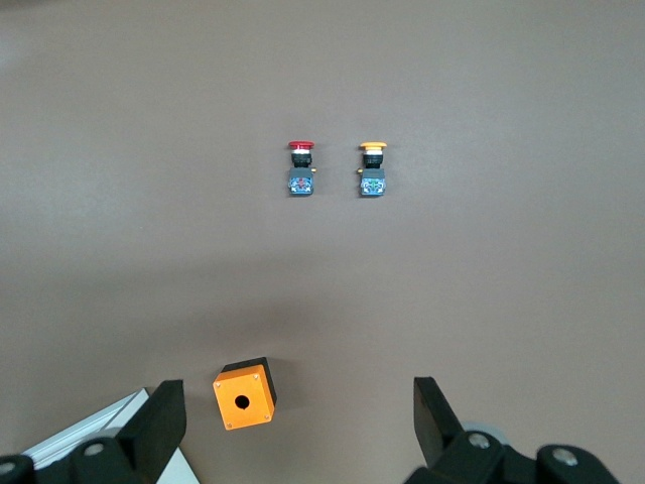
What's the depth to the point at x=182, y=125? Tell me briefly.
About 23.2in from the camera.
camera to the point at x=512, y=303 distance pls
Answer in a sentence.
I'd say 23.9in.
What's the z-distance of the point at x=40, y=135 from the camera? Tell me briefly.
Depth: 23.5in.
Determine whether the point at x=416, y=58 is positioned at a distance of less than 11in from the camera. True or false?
false
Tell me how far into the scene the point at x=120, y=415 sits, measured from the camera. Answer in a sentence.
Its depth is about 21.7in.
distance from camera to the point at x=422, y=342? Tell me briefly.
24.4in from the camera.
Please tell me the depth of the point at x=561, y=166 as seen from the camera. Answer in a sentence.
The point at x=561, y=166 sits about 22.9in away.
